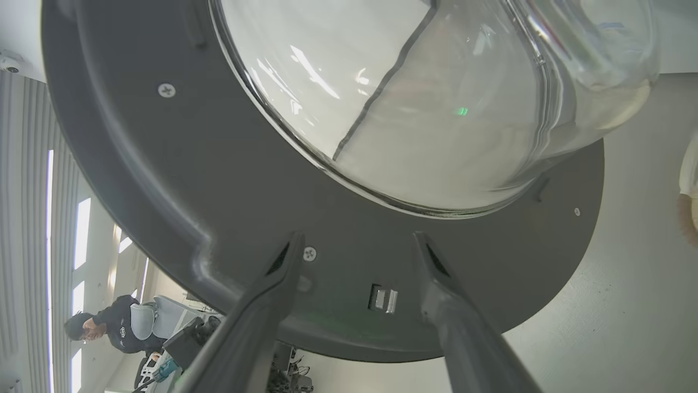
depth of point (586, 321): 41.2 cm
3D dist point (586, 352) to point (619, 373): 4.6 cm
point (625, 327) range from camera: 36.8 cm
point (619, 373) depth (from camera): 35.2 cm
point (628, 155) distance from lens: 44.0 cm
